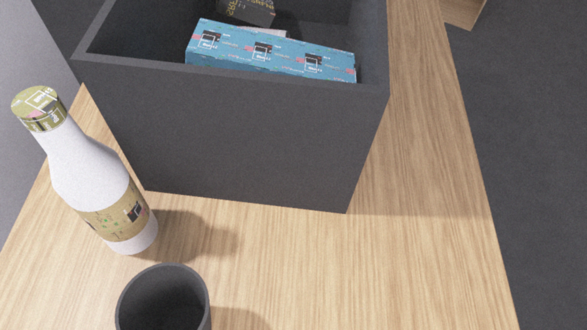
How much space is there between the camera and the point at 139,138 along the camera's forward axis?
1.306 ft

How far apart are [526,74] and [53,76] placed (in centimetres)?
204.3

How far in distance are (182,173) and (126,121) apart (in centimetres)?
9.7

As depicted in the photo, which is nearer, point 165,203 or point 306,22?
point 165,203

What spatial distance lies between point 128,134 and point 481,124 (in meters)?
1.70

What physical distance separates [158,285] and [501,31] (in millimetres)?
2319

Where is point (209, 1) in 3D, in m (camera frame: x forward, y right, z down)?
(0.664, -0.143, -0.281)

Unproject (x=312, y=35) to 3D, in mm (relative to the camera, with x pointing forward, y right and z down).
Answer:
(674, 34, -227)

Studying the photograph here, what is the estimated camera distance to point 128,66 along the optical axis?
31.2 centimetres

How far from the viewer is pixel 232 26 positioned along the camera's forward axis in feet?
1.38

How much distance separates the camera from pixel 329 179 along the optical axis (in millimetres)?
425

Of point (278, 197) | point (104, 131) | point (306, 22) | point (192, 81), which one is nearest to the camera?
point (192, 81)

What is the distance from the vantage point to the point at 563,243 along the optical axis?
1.45 meters

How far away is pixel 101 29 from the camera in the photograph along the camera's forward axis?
337 mm

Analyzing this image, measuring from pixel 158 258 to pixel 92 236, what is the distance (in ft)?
0.28

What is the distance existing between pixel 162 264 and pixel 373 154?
0.32 meters

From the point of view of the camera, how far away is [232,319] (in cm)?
41.8

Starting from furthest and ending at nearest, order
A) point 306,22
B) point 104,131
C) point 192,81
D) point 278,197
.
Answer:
point 306,22 > point 104,131 > point 278,197 > point 192,81

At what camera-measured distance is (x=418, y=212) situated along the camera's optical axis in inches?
19.67

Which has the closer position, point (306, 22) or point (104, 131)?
point (104, 131)

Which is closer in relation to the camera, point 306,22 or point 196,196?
point 196,196

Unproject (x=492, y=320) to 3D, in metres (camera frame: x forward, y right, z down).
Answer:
(0.431, 0.222, 0.174)

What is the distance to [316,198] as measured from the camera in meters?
0.47
